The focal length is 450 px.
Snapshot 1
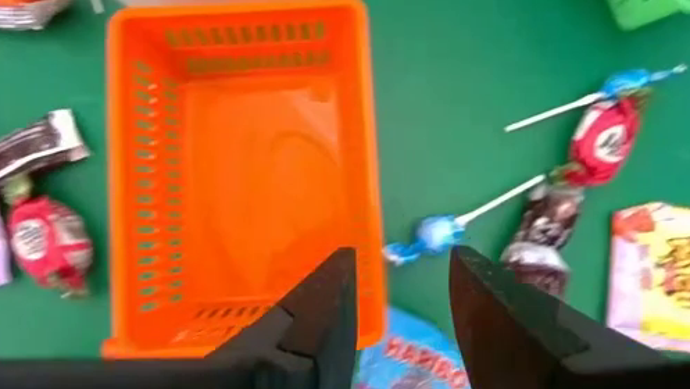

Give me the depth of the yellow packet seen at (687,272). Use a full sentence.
Along the camera's viewing axis, the yellow packet seen at (687,272) is 23.9 cm out.
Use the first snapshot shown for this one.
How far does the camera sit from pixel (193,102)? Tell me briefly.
The photo places pixel (193,102) at a depth of 25.2 cm.
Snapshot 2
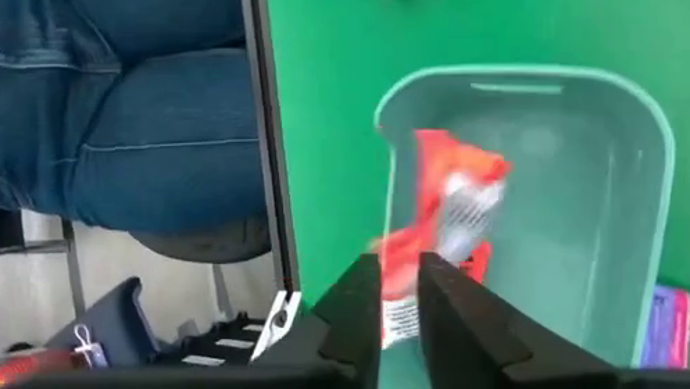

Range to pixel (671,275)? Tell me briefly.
Along the camera's viewing axis, pixel (671,275) is 18.7 cm out.
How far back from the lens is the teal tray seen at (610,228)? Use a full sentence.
The camera sees the teal tray seen at (610,228) at a depth of 19.5 cm.
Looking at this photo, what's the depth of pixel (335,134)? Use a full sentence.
Relative to the camera, pixel (335,134) sits at a depth of 26.0 cm.
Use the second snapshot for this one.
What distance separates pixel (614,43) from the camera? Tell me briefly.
Pixel (614,43) has a depth from the camera of 19.0 cm.
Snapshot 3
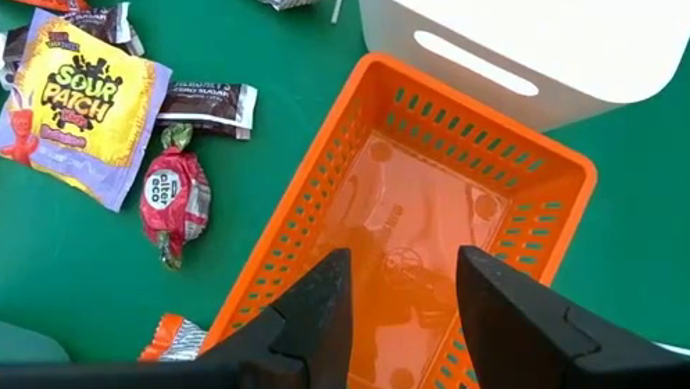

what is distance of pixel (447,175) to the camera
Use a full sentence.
Seen from the camera, pixel (447,175) lies at a depth of 24.4 cm.
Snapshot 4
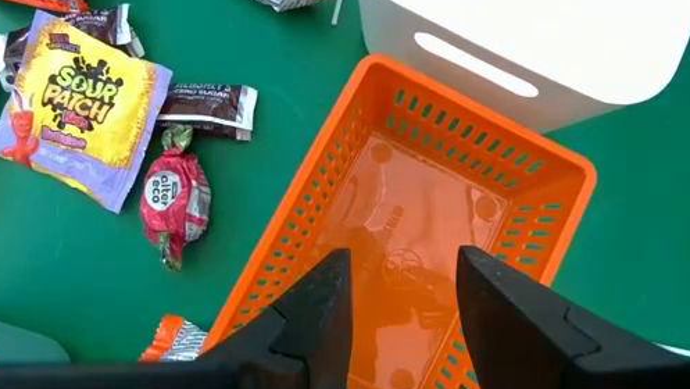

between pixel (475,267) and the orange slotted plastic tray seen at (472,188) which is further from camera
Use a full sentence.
When pixel (475,267) and the orange slotted plastic tray seen at (472,188) are compared by camera distance, the farther is the orange slotted plastic tray seen at (472,188).
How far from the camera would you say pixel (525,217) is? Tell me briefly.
Looking through the camera, pixel (525,217) is about 22.0 cm away.
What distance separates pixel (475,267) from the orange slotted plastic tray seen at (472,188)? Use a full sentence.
Measured point to point, pixel (475,267) and the orange slotted plastic tray seen at (472,188) are 15.9 cm apart.
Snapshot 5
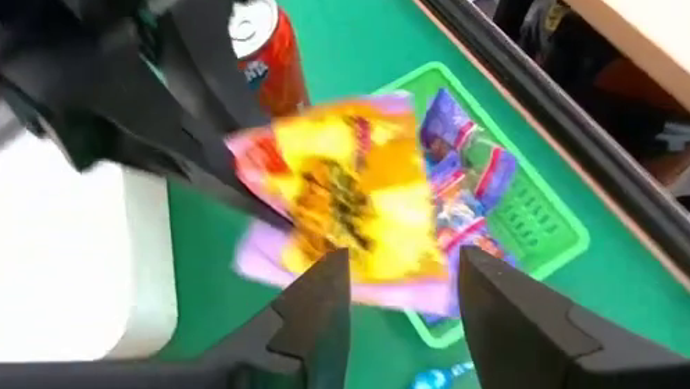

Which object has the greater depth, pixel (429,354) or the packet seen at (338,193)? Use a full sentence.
Ranking pixel (429,354) and the packet seen at (338,193) by depth, the farther comes out as pixel (429,354).
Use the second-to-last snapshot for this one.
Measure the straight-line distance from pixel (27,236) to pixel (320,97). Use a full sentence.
In the real scene, pixel (27,236) and pixel (320,97) are separated by 17.2 cm, point to point.
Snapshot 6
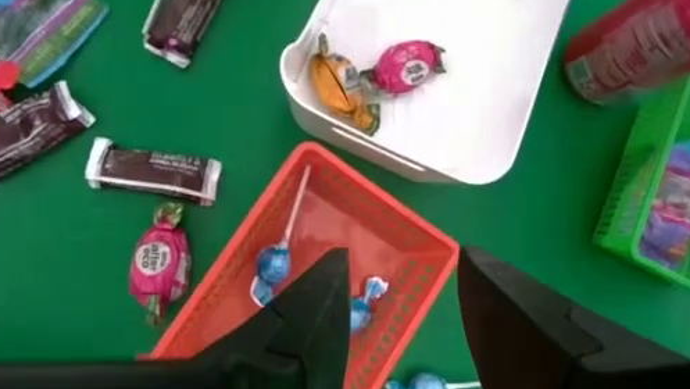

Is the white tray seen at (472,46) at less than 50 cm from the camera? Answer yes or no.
Yes
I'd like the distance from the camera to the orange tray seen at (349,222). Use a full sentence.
In camera coordinates, the orange tray seen at (349,222) has a depth of 30.7 cm.
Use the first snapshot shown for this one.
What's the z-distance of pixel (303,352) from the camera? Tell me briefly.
The distance between the lens and pixel (303,352) is 6.1 cm.
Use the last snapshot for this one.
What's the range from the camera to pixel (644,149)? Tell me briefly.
Pixel (644,149) appears at a camera distance of 32.0 cm.
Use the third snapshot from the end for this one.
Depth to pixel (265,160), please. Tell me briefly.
Pixel (265,160) sits 24.7 cm from the camera.
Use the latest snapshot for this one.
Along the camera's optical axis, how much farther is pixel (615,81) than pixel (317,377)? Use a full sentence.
Taking pixel (317,377) as the reference, pixel (615,81) is farther away by 23.8 cm.
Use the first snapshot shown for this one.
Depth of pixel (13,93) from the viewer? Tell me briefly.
Along the camera's viewing axis, pixel (13,93) is 25.6 cm out.
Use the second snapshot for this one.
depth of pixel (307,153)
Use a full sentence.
Seen from the camera, pixel (307,153) lies at a depth of 27.1 cm.
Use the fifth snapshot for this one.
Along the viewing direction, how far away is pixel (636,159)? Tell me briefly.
Pixel (636,159) sits 79.0 cm from the camera.
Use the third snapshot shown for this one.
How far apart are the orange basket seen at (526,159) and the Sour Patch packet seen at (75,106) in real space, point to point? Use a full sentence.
The 3D distance between the orange basket seen at (526,159) and the Sour Patch packet seen at (75,106) comes to 22.3 cm.
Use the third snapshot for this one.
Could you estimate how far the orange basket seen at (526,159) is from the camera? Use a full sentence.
The orange basket seen at (526,159) appears at a camera distance of 20.4 cm.
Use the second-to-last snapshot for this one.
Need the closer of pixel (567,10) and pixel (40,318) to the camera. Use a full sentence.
When pixel (567,10) and pixel (40,318) are compared by distance to the camera, the closer is pixel (40,318).
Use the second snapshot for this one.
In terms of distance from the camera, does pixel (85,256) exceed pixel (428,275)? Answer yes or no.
Yes
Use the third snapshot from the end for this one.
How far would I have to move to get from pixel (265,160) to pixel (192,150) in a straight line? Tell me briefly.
Between pixel (265,160) and pixel (192,150), the distance is 4.0 cm.
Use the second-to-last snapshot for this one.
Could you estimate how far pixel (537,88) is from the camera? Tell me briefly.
The camera is separated from pixel (537,88) by 34.4 cm.
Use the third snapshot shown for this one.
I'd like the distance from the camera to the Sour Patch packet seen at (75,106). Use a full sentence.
The Sour Patch packet seen at (75,106) is at a depth of 23.3 cm.
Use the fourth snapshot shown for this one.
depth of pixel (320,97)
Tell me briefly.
The distance from the camera to pixel (320,97) is 25.3 cm.
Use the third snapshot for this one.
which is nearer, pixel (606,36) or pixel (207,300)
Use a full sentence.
Comparing pixel (606,36) and pixel (207,300), the smaller distance from the camera belongs to pixel (606,36).
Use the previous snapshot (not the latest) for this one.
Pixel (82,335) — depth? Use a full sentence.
From the look of it, pixel (82,335) is 22.1 cm from the camera.
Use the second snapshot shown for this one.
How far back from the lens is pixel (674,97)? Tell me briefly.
In camera coordinates, pixel (674,97) has a depth of 18.1 cm.
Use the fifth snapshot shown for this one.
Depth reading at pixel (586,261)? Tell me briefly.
Pixel (586,261) appears at a camera distance of 30.4 cm.
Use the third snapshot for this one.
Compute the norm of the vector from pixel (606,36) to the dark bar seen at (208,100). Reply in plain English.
Straight-line distance, pixel (606,36) to the dark bar seen at (208,100): 18.5 cm.
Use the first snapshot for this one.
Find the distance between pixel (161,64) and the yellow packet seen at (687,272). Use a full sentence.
The segment joining pixel (161,64) and the yellow packet seen at (687,272) has a length of 29.9 cm.
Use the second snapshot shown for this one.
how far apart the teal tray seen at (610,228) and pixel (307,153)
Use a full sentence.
Between the teal tray seen at (610,228) and pixel (307,153), the distance is 16.3 cm.
